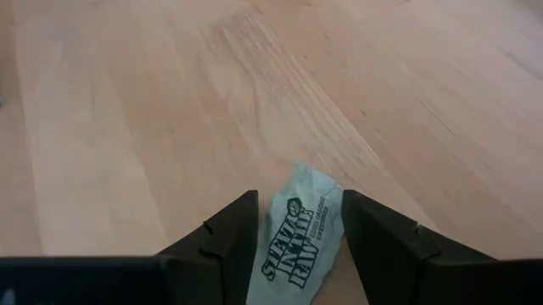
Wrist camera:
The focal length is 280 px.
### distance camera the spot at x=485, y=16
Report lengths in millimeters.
148mm

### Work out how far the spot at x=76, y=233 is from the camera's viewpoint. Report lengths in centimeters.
10.7cm

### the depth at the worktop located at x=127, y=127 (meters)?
0.128m

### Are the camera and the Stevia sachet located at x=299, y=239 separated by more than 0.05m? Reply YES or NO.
YES

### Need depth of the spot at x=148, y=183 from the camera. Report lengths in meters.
0.115m

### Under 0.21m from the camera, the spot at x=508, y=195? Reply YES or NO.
YES

